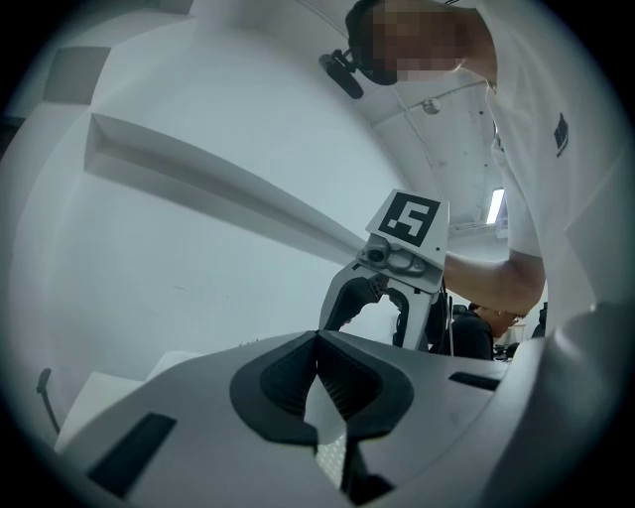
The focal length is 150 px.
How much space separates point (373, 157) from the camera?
4.252ft

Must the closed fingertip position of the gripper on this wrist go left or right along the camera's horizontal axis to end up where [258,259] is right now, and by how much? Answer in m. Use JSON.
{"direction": "left", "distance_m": 0.264}

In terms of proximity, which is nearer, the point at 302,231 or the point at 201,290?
the point at 201,290

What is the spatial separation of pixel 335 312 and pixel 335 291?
0.027 metres

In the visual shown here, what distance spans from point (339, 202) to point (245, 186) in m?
0.482

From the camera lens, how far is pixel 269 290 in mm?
632

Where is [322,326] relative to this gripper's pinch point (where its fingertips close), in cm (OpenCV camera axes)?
(-0.2, 3.7, 6.1)

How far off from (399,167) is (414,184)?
52.2 centimetres

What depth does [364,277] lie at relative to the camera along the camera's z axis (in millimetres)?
176

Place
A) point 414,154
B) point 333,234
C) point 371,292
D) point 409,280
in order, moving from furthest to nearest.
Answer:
point 414,154 → point 333,234 → point 371,292 → point 409,280

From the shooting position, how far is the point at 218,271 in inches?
19.87

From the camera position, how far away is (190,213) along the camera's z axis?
1.474ft

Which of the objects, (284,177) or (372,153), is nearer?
(284,177)

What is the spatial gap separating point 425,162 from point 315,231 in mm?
2290

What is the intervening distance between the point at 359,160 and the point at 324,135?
38.7cm

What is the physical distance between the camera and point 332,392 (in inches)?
3.15

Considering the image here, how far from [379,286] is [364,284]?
19mm

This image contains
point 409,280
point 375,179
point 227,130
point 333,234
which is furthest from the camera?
point 375,179

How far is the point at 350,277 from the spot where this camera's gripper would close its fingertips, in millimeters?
87

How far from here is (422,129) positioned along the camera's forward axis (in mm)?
1437

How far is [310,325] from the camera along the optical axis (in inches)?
29.60

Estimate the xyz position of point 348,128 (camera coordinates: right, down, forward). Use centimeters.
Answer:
(26.1, -107.6, 105.8)

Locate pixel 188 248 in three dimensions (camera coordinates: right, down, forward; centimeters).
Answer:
(-46.8, -1.6, 43.8)

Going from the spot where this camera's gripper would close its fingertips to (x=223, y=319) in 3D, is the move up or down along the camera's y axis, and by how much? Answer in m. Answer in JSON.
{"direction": "down", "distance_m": 0.205}

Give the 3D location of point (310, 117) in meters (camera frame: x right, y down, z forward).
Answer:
(-0.051, -0.838, 0.736)

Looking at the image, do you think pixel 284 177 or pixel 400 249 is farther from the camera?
pixel 284 177

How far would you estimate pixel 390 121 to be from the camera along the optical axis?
1.382m
